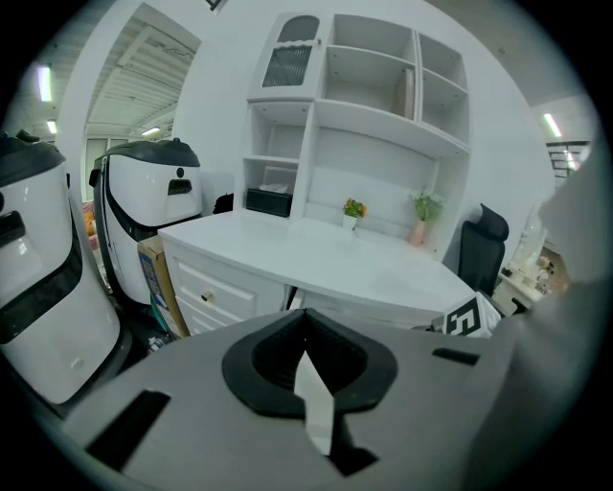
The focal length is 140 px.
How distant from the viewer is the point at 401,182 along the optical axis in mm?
658

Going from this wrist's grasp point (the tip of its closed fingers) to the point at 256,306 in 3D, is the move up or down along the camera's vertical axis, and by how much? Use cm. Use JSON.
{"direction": "down", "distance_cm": 9.3}

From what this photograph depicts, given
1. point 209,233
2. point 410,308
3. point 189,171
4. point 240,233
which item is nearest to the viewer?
point 410,308

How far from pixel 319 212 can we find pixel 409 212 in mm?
511

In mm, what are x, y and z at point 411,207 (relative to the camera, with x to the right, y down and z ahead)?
(594, -190, 684)

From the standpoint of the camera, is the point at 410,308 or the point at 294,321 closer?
the point at 294,321

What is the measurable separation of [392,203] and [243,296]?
2.649 feet

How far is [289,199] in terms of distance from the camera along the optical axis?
597 mm

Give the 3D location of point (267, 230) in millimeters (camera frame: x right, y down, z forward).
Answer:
(-118, -36, 454)

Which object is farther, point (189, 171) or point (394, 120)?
point (189, 171)

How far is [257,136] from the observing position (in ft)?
1.907

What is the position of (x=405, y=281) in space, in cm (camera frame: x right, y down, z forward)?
(24.7, 9.7, 30.4)

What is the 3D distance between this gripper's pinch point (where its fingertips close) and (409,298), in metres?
0.249

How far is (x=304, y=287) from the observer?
24.8cm

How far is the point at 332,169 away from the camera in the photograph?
0.715m

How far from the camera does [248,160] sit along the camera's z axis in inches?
22.90

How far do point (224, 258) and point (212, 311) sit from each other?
20.9 centimetres

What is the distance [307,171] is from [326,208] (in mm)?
228

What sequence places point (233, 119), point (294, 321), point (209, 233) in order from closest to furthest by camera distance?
1. point (294, 321)
2. point (209, 233)
3. point (233, 119)

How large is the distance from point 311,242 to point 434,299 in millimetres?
352

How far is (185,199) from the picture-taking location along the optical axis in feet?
2.110

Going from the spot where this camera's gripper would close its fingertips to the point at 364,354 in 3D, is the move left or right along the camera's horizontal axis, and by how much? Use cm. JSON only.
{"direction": "right", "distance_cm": 1.8}

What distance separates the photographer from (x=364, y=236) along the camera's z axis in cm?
63.3

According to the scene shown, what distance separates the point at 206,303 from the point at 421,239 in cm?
95.2

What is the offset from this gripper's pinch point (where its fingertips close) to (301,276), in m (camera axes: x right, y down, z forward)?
(-0.014, 0.010, 0.146)

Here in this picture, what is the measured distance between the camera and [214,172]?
840mm

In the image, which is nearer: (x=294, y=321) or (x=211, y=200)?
(x=294, y=321)
